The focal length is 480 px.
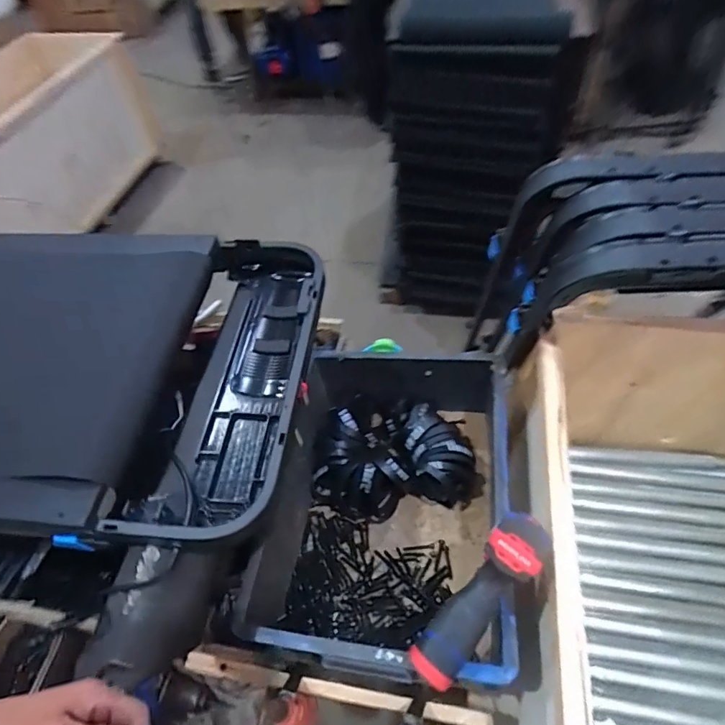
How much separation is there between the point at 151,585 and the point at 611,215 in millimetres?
702

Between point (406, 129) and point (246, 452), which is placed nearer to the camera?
point (246, 452)

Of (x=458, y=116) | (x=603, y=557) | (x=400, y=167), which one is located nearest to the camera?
(x=603, y=557)

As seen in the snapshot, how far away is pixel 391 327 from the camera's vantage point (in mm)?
1943

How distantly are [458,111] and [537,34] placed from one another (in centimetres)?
22.2

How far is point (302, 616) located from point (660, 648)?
22.81 inches

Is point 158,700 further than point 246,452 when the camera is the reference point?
Yes

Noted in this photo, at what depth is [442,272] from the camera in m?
1.735

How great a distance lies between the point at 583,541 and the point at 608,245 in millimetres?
564

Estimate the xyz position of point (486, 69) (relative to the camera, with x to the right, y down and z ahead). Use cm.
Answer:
(27.5, -65.6, 108.7)

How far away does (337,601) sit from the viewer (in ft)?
2.424

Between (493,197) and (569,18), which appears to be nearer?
(569,18)

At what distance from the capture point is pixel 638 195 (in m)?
0.645

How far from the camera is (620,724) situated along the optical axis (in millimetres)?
692

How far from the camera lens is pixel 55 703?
369 millimetres

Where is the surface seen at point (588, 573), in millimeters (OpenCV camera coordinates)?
(396, 373, 840)

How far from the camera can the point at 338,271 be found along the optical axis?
1.932 m

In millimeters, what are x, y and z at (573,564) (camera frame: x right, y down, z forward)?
(228, 220, 519)

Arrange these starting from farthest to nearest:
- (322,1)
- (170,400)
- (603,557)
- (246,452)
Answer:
(322,1), (170,400), (603,557), (246,452)

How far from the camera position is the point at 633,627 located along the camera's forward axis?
0.788 meters

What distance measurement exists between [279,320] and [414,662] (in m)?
0.488

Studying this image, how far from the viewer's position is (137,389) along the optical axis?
1.033 metres

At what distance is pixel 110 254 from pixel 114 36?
1603 millimetres
